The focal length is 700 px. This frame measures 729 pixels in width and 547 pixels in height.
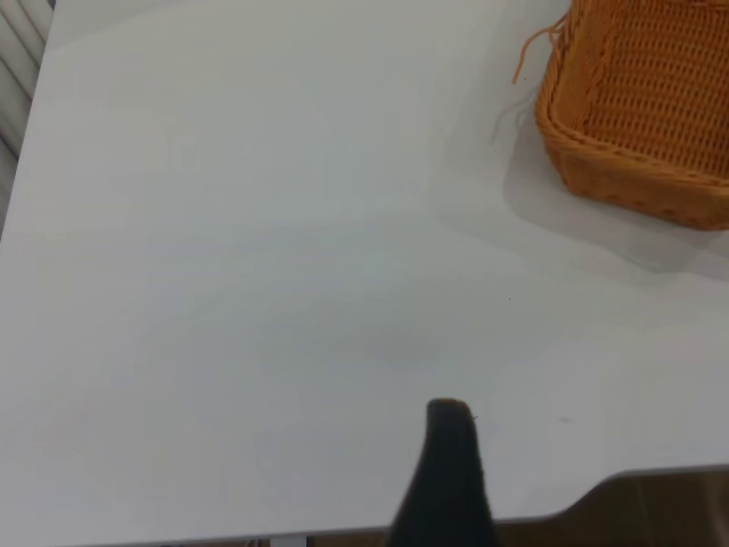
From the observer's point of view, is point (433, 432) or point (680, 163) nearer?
point (433, 432)

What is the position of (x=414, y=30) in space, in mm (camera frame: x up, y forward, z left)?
(230, 641, -38)

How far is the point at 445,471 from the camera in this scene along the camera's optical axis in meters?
0.100

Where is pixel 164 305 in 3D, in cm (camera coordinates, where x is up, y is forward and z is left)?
(-1.8, 52.3, 15.5)

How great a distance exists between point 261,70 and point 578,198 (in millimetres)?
298

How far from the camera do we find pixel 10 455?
476 mm

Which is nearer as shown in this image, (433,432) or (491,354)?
(433,432)

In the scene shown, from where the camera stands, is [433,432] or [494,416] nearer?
[433,432]

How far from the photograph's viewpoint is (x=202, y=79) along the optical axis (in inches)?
24.54

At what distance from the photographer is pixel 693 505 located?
1029 millimetres

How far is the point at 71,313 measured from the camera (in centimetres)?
52.3

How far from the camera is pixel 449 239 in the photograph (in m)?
0.540

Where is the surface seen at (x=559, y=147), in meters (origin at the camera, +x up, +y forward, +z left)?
(0.092, 0.479, -0.128)

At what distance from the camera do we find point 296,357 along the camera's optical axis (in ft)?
1.642

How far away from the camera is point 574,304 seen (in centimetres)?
51.0

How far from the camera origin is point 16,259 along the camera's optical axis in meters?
0.546

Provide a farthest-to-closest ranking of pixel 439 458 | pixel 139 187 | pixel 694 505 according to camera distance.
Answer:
1. pixel 694 505
2. pixel 139 187
3. pixel 439 458

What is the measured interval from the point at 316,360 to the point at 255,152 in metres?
0.195

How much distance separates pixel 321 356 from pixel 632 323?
22.4cm

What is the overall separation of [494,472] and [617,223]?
0.716ft

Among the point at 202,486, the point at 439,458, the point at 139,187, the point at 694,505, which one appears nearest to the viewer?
the point at 439,458

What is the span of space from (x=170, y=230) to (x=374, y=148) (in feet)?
0.586

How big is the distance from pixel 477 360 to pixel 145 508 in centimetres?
24.3
